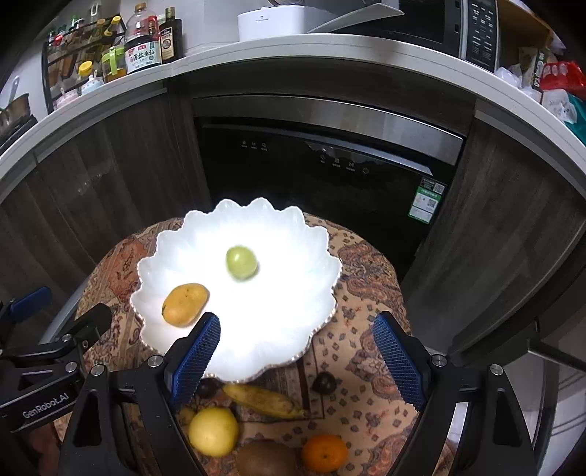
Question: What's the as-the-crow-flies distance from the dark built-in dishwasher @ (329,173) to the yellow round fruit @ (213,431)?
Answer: They're about 43.6 cm apart.

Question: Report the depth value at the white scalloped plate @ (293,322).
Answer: The white scalloped plate @ (293,322) sits about 28.3 cm away.

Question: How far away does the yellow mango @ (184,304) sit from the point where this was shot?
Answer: Roughly 26.8 cm.

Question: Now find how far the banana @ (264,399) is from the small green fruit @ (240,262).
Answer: About 18.0 cm, straight-line.

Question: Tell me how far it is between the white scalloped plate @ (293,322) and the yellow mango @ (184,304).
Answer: The distance is about 14.6 cm.

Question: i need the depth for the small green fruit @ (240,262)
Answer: Approximately 30.3 cm.

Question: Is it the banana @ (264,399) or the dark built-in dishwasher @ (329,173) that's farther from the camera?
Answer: The dark built-in dishwasher is more distant.

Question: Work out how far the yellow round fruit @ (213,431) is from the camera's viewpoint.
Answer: It's 16.0 cm away.

